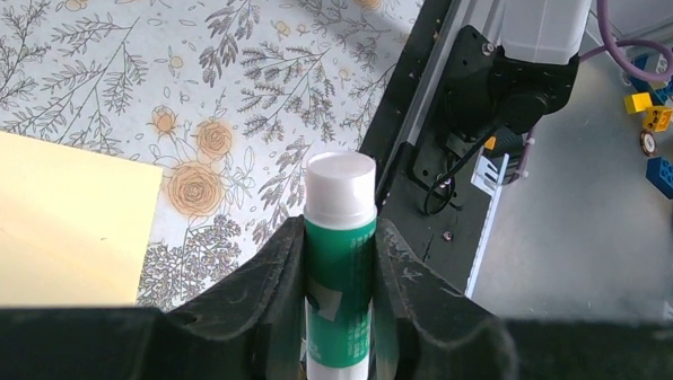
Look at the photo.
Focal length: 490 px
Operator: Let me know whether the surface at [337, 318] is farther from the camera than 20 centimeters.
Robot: no
